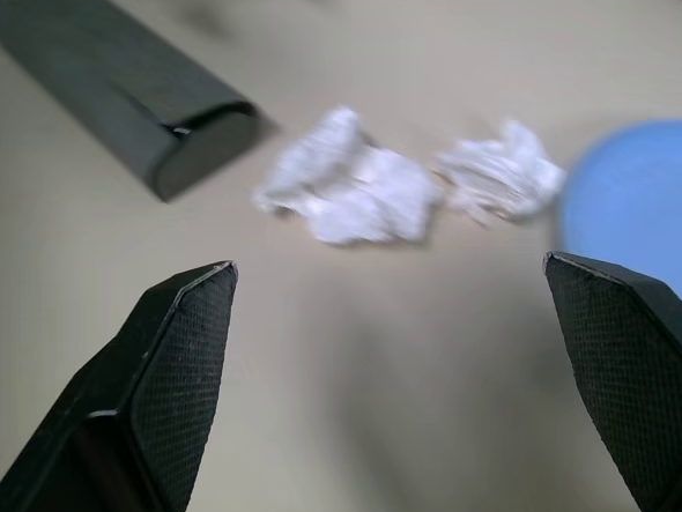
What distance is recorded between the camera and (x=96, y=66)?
0.210 meters

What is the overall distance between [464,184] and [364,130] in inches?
2.58

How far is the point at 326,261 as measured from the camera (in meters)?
0.199

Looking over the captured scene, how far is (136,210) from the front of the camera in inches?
8.12

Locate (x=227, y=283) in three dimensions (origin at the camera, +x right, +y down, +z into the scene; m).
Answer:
(-0.023, 0.006, 0.095)

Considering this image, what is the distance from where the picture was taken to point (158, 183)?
0.656 feet

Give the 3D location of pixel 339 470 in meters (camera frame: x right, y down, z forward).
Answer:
(0.000, 0.070, 0.151)

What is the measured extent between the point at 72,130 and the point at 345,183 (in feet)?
0.478

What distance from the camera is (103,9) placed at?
23.9cm

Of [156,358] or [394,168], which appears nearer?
[156,358]

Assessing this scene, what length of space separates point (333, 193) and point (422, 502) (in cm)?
12.4

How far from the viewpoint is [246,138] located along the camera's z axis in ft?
0.747

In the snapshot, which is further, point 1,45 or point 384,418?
point 1,45

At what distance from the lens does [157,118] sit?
0.626 feet

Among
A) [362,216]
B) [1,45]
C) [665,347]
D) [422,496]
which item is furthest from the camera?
[1,45]

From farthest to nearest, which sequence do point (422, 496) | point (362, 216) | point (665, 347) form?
1. point (362, 216)
2. point (422, 496)
3. point (665, 347)

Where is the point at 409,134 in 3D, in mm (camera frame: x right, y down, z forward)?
(38, -67, 251)

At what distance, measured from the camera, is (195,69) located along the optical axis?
8.49 inches

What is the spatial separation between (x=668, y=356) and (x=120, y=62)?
23.5cm

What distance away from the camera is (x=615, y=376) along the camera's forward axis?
0.074 metres

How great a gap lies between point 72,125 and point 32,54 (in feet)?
0.133

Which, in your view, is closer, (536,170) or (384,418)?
(384,418)

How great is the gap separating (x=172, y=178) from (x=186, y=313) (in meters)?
0.146
